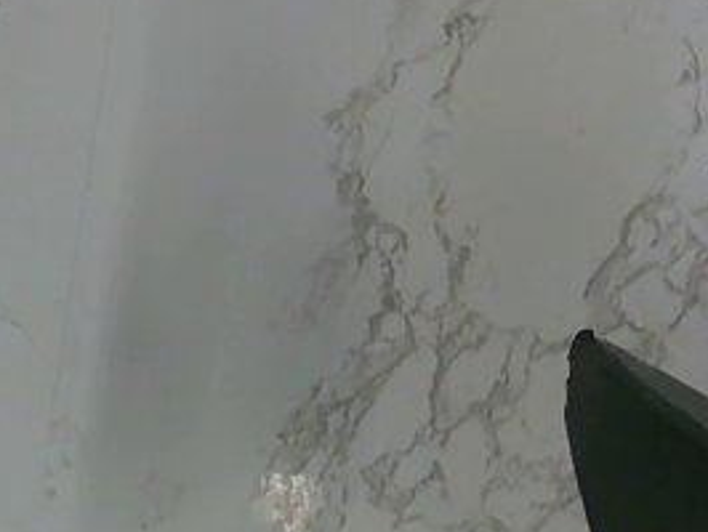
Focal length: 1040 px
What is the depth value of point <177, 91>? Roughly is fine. 240 millimeters
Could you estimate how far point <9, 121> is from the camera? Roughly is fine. 232 millimeters
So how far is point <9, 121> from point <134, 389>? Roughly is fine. 68 millimeters
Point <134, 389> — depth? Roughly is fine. 239 millimeters
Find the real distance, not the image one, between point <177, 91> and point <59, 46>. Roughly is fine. 29 millimeters
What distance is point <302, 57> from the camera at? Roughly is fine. 247 millimeters
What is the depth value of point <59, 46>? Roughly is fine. 234 millimeters
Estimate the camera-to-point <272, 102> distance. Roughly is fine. 245 millimeters
